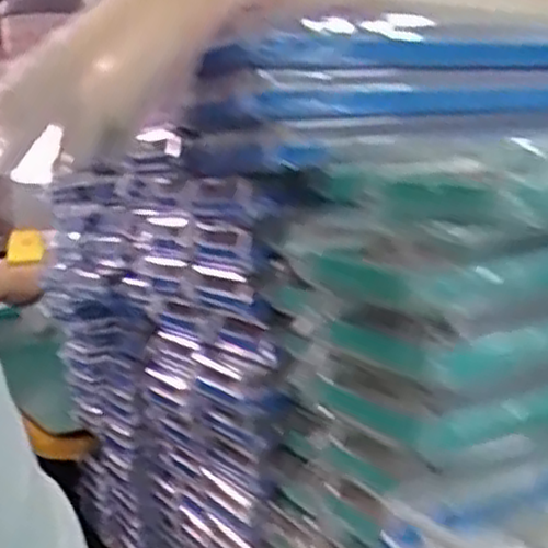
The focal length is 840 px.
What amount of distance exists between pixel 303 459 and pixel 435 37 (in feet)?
0.610

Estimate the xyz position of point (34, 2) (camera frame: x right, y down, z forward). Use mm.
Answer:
(-706, -799, 2452)

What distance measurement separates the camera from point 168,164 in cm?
38.0

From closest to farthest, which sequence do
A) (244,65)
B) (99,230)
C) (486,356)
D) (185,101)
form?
(486,356), (244,65), (185,101), (99,230)

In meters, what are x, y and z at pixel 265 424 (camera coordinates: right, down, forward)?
(-0.004, 0.064, 0.356)

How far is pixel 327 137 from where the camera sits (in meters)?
0.338

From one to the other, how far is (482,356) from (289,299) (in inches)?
4.25

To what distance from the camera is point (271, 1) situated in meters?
0.337

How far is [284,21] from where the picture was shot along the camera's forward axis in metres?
0.335

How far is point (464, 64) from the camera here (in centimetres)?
37.3

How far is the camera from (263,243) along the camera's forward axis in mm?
336

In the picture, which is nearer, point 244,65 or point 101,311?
point 244,65

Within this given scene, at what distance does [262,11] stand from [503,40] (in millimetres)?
113

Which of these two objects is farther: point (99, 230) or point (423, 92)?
point (99, 230)

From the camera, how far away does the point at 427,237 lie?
0.739ft

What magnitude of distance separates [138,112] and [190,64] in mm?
31

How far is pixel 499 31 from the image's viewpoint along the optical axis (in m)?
0.373

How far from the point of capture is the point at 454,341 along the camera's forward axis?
8.79 inches

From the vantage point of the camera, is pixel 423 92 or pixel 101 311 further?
pixel 101 311

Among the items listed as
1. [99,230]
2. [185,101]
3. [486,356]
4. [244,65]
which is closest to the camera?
[486,356]

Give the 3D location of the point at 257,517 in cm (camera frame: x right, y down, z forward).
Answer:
(-0.7, 10.6, 36.2)

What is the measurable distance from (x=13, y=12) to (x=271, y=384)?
2.320m

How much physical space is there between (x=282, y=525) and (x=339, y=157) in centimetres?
15.3
